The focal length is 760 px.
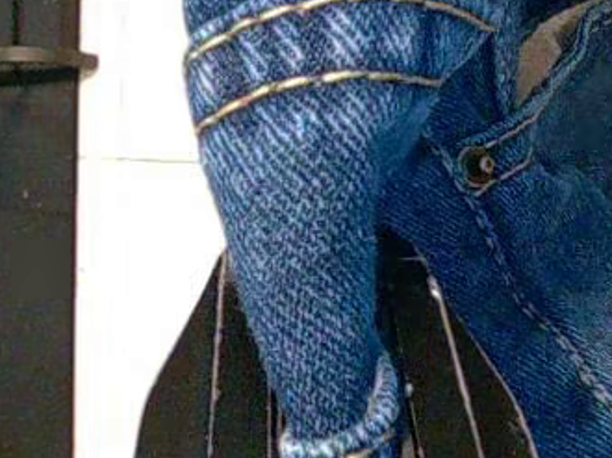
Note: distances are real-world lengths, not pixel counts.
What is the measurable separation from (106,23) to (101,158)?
0.684ft

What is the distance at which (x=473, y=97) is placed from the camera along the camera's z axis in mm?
123

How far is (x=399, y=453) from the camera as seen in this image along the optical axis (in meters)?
0.071

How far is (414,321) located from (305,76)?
0.030 m

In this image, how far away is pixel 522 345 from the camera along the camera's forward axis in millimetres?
122

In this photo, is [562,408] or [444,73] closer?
[444,73]

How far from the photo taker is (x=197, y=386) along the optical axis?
2.90 inches

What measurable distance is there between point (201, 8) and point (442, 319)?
42mm

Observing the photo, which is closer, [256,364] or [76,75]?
[256,364]

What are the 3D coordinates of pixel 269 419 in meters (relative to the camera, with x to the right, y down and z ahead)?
(-0.003, 0.018, 0.073)

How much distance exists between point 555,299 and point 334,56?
0.073 metres

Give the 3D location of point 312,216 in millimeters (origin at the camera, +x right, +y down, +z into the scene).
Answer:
(1, -1, 69)

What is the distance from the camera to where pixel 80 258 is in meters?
1.174

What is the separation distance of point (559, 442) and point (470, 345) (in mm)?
47

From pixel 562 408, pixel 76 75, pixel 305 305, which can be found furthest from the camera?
pixel 76 75

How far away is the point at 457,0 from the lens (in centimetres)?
7.7

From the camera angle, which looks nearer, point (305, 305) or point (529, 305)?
point (305, 305)

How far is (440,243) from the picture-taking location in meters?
0.123

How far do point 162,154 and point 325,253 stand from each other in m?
1.060

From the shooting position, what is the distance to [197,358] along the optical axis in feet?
0.252

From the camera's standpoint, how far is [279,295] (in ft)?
0.229

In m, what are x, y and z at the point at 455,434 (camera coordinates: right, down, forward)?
(0.013, 0.018, 0.072)

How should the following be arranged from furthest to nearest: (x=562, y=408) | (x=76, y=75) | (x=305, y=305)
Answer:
(x=76, y=75), (x=562, y=408), (x=305, y=305)
